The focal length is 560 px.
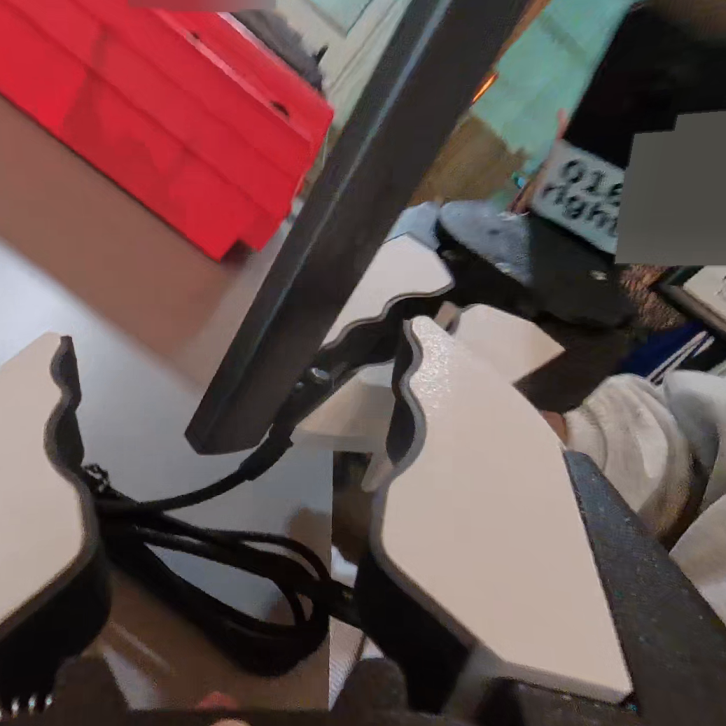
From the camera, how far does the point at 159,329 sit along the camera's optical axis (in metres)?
0.277

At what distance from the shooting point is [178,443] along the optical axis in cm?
23.3

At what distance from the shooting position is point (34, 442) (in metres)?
0.081

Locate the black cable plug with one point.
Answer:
(276, 446)

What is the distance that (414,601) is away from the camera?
7.0 centimetres

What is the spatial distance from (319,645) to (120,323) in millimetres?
169

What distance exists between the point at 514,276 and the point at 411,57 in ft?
0.391

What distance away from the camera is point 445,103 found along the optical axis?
0.103 meters

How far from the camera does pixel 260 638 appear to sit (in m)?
0.189

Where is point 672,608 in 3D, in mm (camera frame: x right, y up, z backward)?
(34, -29, -76)

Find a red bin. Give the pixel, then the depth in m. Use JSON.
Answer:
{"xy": [91, 28], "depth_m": 0.300}

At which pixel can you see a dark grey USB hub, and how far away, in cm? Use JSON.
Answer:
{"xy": [404, 100], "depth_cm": 9.9}

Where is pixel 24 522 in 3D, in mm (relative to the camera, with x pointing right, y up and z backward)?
(-46, -22, -68)

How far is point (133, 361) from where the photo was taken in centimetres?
24.6

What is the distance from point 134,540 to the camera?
0.172 metres
